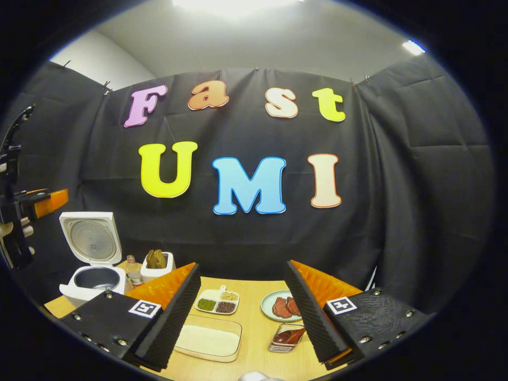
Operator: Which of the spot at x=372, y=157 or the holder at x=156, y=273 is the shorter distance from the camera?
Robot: holder at x=156, y=273
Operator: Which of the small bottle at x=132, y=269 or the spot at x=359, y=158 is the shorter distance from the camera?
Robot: small bottle at x=132, y=269
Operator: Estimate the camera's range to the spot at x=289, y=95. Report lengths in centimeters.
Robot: 85.6
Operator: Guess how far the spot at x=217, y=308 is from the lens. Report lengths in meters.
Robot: 0.473
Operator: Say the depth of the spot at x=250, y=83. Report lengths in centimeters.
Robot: 83.6
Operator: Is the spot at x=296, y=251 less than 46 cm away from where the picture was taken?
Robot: No.
